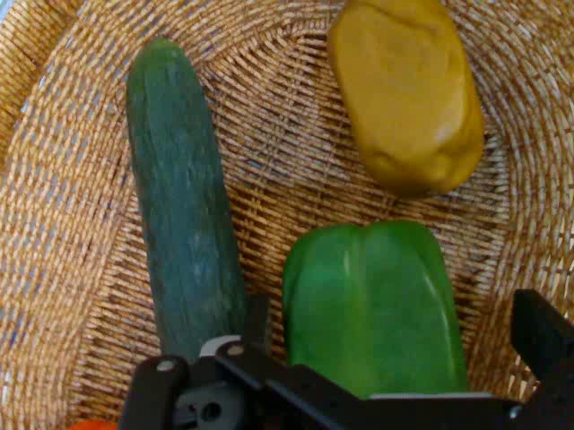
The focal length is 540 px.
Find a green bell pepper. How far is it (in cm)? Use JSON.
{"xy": [372, 305], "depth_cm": 19.3}
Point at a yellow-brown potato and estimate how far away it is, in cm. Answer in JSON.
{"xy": [408, 89], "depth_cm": 19.5}
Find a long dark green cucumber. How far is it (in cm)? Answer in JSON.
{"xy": [184, 205], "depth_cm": 22.7}
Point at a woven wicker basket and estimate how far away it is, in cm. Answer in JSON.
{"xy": [71, 224], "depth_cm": 26.0}
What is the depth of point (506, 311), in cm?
23.2
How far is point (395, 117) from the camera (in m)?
0.197
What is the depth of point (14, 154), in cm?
23.4
